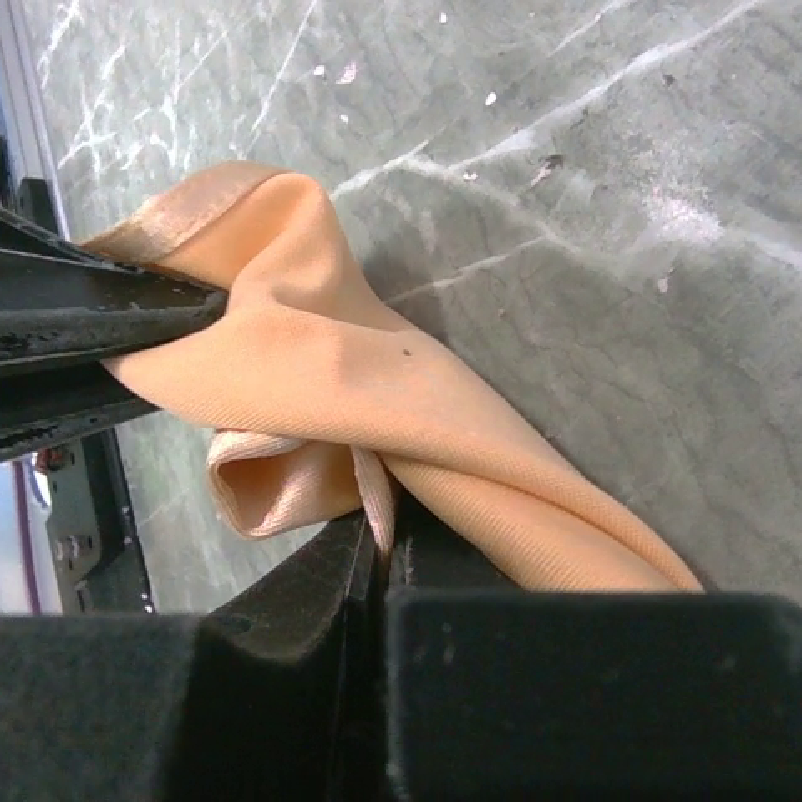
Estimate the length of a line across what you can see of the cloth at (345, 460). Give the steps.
Physical span ≈ 4.4 cm
Edges: (270, 534), (453, 356)
Span in the image = sqrt((453 - 270)^2 + (534 - 356)^2) = 255 px
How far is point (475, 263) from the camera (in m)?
0.144
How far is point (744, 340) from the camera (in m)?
0.104
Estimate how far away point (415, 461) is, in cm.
10.5
